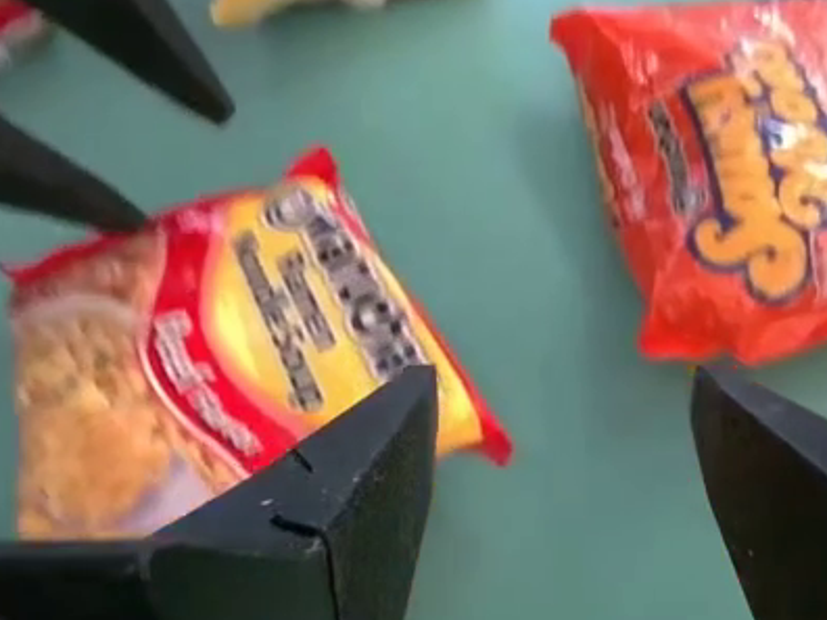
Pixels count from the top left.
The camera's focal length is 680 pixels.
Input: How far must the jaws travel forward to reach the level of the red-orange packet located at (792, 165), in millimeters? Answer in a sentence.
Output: Moving straight along its axis, the tool tip reaches the level of the red-orange packet located at (792, 165) after 104 mm.
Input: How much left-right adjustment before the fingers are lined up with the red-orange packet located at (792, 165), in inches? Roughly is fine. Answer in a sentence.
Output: Relative to the jaws, the side-to-side position of the red-orange packet located at (792, 165) is 3 in to the right.
